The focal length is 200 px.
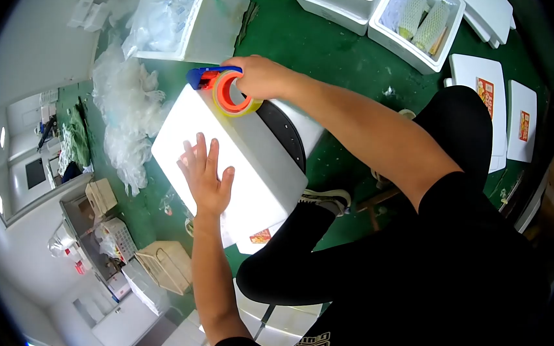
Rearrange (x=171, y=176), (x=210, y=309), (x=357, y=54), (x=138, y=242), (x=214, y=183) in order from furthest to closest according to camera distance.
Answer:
(x=138, y=242)
(x=357, y=54)
(x=171, y=176)
(x=214, y=183)
(x=210, y=309)

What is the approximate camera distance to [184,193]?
1.562 ft

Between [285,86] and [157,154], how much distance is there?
0.399 meters

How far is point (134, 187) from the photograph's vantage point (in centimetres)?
123.0

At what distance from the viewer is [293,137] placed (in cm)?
49.7

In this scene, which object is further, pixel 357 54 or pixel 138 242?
pixel 138 242

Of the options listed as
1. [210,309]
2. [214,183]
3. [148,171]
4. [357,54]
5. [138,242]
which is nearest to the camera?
[210,309]

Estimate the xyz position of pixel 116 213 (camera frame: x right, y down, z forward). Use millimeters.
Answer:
(-2047, 537, 1912)

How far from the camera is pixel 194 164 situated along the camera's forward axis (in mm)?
407

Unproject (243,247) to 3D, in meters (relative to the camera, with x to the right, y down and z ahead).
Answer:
(-0.181, 0.410, 1.034)

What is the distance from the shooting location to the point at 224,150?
380 millimetres

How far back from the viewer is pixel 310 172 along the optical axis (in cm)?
81.3

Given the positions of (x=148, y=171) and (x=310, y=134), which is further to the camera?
(x=148, y=171)

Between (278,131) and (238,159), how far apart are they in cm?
16.3

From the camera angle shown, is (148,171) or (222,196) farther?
(148,171)

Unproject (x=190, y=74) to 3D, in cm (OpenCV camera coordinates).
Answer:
(-17.3, -19.4, 33.7)

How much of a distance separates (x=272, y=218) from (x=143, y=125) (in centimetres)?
106.2

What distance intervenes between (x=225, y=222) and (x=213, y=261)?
11.8 cm

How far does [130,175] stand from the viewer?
121.8 cm

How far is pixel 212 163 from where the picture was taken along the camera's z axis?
37.9 centimetres

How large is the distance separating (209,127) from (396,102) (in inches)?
24.43

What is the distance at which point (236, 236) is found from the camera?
45.4cm

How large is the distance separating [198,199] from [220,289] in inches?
7.59
